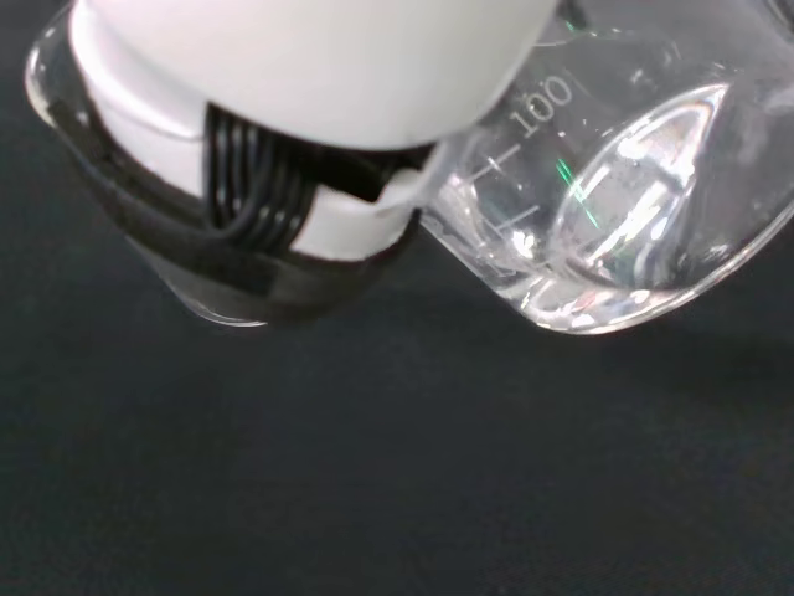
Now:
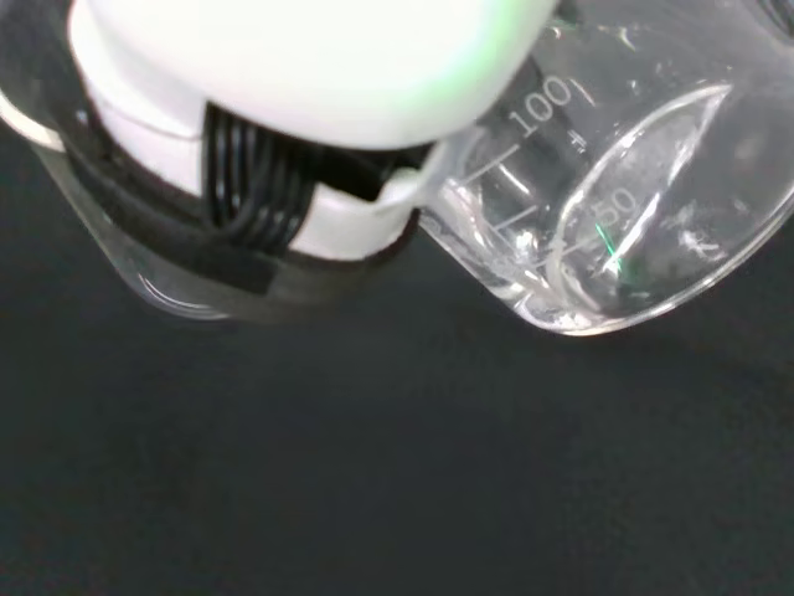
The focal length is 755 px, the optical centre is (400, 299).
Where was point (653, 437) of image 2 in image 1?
[690, 419]
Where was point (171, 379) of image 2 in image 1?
[219, 384]
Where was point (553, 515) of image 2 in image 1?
[587, 498]
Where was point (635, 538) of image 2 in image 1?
[676, 519]
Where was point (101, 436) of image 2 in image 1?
[155, 437]
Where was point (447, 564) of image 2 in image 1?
[477, 547]
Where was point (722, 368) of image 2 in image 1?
[763, 348]
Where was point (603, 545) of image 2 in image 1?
[641, 527]
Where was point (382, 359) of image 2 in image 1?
[413, 357]
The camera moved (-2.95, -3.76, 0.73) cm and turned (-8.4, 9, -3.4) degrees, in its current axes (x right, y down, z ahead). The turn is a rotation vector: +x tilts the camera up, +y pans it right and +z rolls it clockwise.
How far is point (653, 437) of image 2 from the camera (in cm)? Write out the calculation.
Same point in image 1: (690, 419)
Lens distortion: small
Without the rotation = (690, 419) rotated by (8.4, -9, 3.4) degrees = (554, 317)
Shift in y = 317 - 437 = -120 px
Pixels from centre = 317 - 299 = 18 px
Depth = (focal length × move down - pixels from centre × move ahead) / shift = (755 × (-3.76) - 18 × 0.73) / (-120) = (-2838.8 - 13.14) / (-120) = -2851.94 / (-120) = 23.8 cm
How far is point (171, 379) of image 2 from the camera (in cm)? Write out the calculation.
Same point in image 1: (219, 384)
Lens distortion: small
Without the rotation = (219, 384) rotated by (8.4, -9, 3.4) degrees = (87, 259)
Shift in y = 259 - 379 = -120 px
Pixels from centre = 259 - 299 = -40 px
Depth = (focal length × move down - pixels from centre × move ahead) / shift = (755 × (-3.76) - (-40) × 0.73) / (-120) = (-2838.8 - (-29.2)) / (-120) = -2809.6 / (-120) = 23.4 cm
